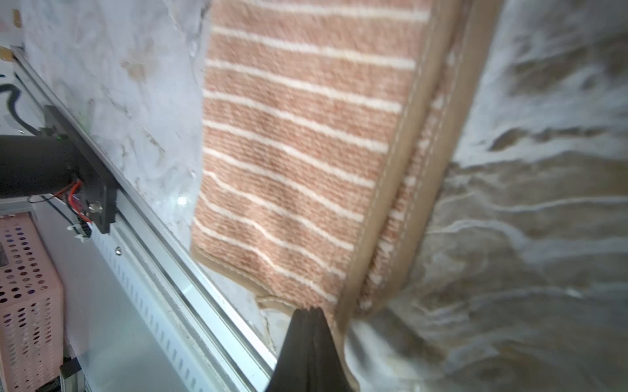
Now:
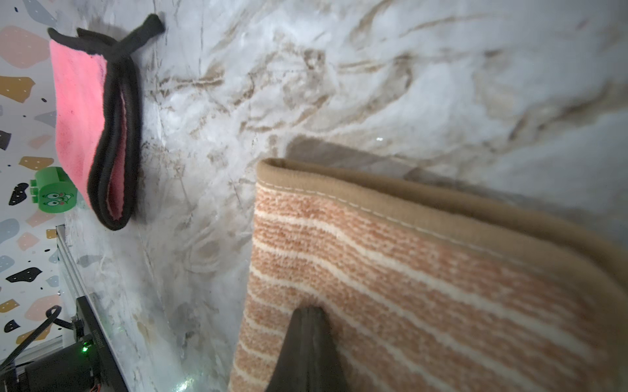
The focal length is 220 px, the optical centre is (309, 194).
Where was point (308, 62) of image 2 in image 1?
out of view
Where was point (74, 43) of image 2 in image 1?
out of view
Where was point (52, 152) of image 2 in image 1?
out of view
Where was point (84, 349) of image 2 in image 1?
[58, 142]
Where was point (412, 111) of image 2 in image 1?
out of view
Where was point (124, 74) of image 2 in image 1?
out of view
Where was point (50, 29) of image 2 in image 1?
out of view
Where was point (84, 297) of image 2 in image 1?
[55, 106]
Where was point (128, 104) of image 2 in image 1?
out of view
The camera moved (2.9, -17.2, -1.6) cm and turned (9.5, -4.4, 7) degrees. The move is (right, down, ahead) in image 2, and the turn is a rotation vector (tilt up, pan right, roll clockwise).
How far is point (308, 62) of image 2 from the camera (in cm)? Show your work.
Same point in image 1: out of view, so can't triangulate
Depth ≈ 9.0 cm
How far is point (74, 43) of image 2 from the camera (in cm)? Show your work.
Same point in image 1: out of view, so can't triangulate
Depth ≈ 18.5 cm
